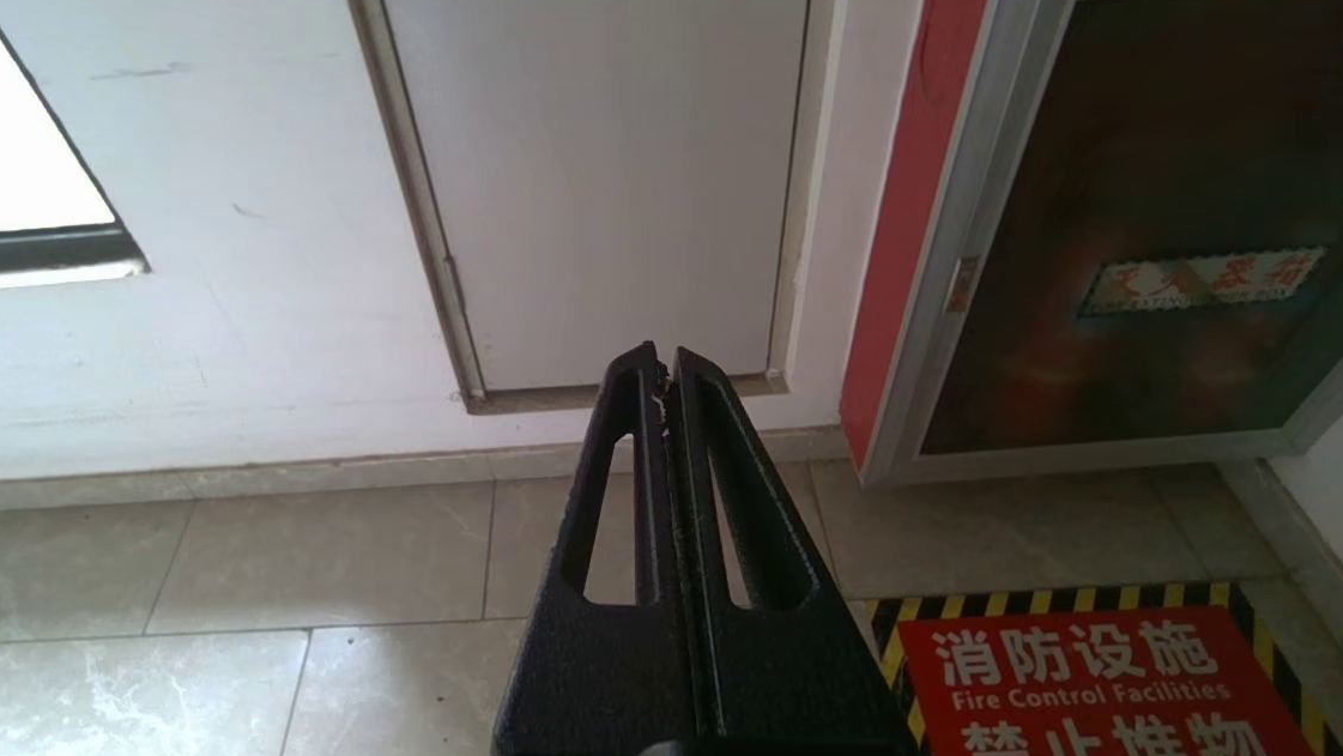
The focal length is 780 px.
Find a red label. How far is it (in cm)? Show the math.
Pixel: (1106, 711)
Edge pixels: (921, 712), (1288, 712)
Span in the image = 1288 - 921 = 367 px
Physical span ≈ 51.8 cm
Distance = focal length · physical span / span in the image = 780 · 51.8 / 367 = 110.1 cm
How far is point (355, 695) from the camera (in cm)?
126.3
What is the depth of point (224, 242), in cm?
113.5
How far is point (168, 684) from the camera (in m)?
1.305
